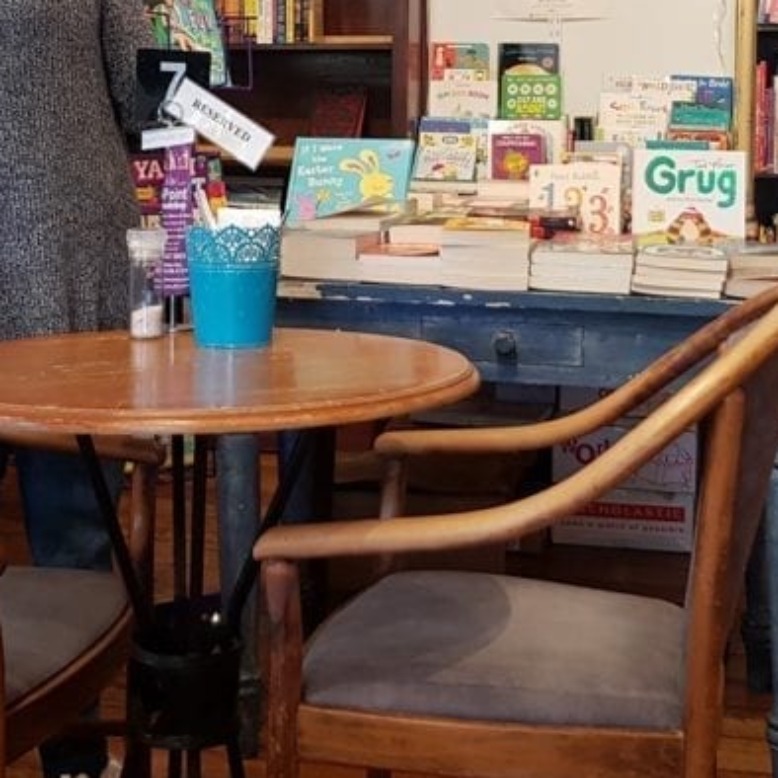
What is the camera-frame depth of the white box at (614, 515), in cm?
347.1
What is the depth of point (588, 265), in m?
2.348
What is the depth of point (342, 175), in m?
2.672
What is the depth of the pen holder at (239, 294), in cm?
176.6
